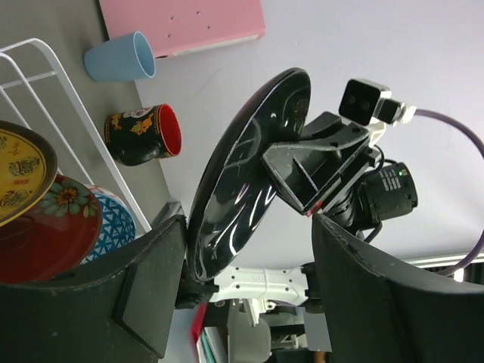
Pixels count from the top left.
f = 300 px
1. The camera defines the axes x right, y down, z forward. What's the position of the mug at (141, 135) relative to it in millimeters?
(-188, -83, 531)
